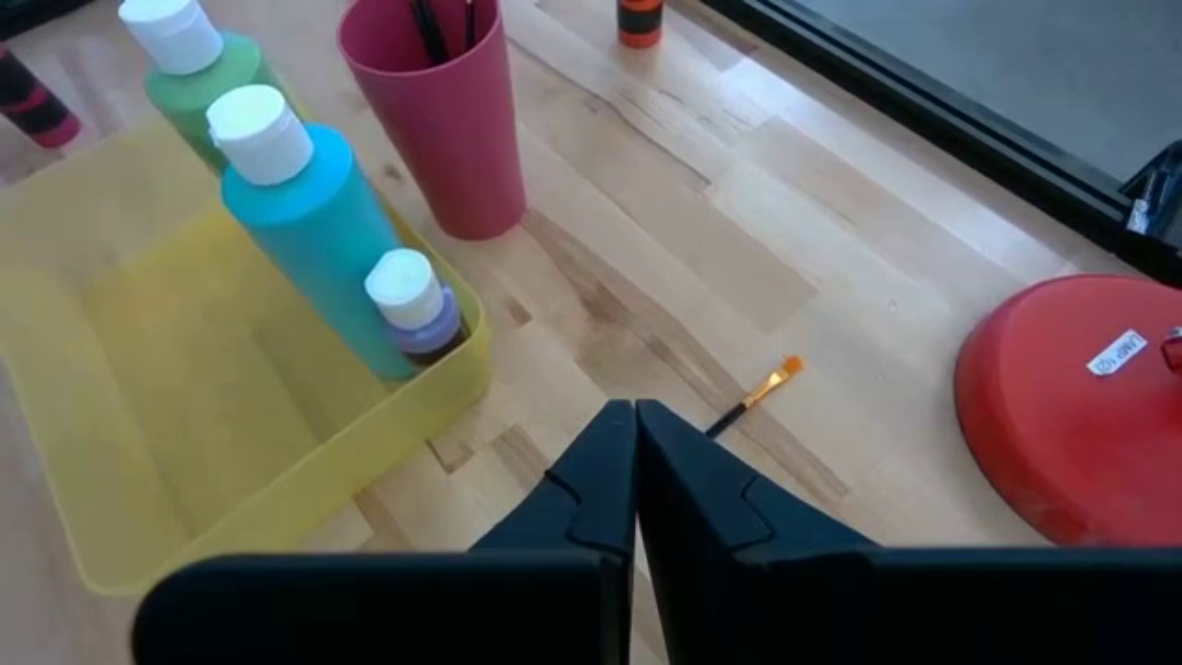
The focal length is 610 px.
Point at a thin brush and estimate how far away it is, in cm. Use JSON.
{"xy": [795, 362], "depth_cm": 31.6}
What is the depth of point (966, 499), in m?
0.277
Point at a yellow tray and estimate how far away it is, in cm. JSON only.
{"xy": [215, 423], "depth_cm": 32.3}
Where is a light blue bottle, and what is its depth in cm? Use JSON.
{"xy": [298, 194], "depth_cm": 21.0}
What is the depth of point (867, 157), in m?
0.380
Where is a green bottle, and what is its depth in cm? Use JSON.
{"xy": [207, 61], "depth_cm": 24.4}
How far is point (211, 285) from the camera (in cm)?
36.9
